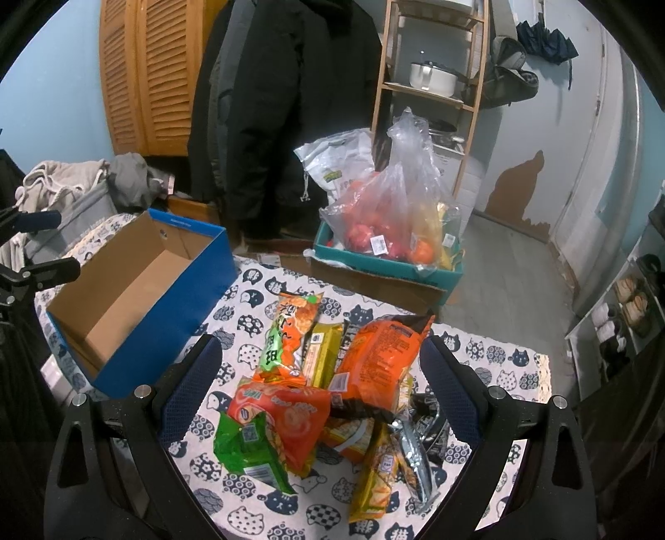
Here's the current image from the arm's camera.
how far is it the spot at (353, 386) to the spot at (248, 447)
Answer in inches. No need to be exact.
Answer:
5
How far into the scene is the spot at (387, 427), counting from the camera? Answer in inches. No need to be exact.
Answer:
10
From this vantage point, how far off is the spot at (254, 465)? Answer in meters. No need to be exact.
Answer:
0.16
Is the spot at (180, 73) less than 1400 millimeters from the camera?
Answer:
yes
